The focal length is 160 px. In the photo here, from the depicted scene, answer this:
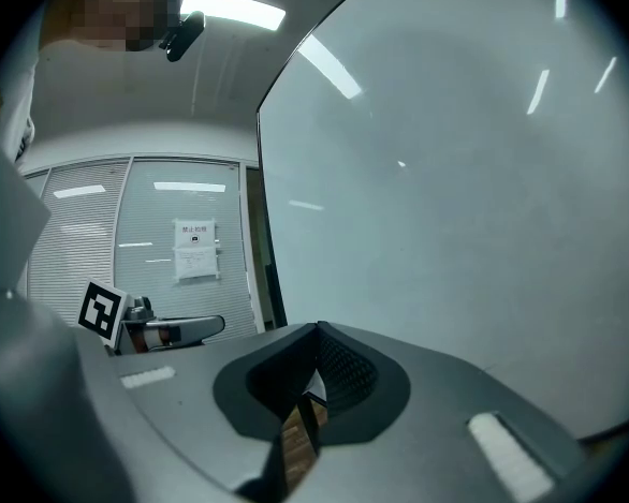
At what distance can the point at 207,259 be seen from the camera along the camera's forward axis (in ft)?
3.737

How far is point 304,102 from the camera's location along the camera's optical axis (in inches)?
10.12

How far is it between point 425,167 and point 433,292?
0.120 metres

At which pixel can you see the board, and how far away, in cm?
[459,190], 10.6 cm

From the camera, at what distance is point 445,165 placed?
0.111 m

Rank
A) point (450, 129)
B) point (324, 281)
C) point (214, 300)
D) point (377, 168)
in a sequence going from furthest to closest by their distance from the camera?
point (214, 300) > point (324, 281) > point (377, 168) > point (450, 129)

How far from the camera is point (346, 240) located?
0.209m

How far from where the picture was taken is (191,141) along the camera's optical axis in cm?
121.8

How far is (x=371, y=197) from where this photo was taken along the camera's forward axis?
0.577ft

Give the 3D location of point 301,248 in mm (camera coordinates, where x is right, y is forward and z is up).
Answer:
(-24, 288, 6)

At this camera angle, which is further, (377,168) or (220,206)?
(220,206)

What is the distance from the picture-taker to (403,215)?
150 millimetres

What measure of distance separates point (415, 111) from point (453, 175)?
8.3 cm

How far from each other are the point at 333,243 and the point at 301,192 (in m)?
0.119

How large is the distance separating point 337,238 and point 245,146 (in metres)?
1.924

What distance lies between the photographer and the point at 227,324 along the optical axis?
1104 mm

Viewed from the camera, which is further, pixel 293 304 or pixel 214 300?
pixel 214 300

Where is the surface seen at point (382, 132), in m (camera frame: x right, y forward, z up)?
(0.078, 0.153, 0.138)
